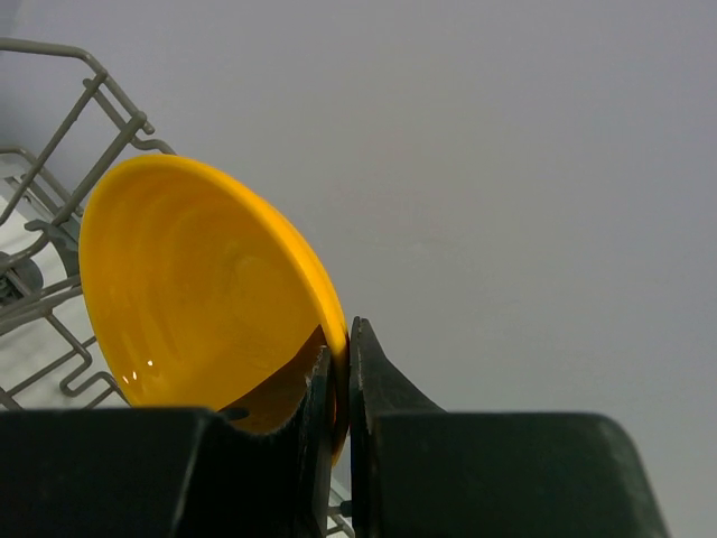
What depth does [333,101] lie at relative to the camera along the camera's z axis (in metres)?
0.294

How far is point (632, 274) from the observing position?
0.977 ft

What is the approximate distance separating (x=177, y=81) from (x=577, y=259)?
305 mm

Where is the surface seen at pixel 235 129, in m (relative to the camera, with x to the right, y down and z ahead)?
(-0.089, -0.102, 0.315)

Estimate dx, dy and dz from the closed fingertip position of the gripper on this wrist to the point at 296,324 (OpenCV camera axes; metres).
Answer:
(-0.019, 0.000, 0.014)

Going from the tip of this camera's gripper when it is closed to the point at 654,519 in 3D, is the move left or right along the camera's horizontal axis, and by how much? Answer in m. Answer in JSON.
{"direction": "right", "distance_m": 0.026}

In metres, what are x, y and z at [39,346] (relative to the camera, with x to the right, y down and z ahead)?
(-0.193, 0.045, 0.263)

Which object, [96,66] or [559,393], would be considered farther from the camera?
[559,393]

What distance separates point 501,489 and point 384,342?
0.332 m

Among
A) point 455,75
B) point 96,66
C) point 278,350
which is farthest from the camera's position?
point 455,75

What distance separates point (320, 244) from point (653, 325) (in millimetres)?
245

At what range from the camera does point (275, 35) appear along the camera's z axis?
284 mm

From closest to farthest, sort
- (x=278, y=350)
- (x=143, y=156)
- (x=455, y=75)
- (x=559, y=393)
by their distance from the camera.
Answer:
(x=143, y=156)
(x=278, y=350)
(x=455, y=75)
(x=559, y=393)

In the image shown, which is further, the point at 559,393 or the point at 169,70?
the point at 559,393

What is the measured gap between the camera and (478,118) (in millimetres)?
280

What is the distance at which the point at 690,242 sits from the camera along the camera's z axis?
0.281 metres

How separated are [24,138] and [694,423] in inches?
22.22

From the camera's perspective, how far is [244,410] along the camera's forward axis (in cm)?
7.6

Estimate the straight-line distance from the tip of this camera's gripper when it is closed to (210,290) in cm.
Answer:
6.5

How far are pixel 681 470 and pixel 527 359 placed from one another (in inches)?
6.13

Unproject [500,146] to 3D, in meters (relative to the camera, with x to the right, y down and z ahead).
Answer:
(0.090, -0.081, 0.284)

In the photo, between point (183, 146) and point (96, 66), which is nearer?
point (96, 66)

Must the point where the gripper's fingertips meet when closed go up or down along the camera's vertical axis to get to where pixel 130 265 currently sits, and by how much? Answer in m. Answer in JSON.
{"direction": "up", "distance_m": 0.022}

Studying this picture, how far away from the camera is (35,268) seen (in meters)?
0.252

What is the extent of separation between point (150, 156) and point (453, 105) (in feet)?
0.661

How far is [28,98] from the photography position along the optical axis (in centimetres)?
33.8

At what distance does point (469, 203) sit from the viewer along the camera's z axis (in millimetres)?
302
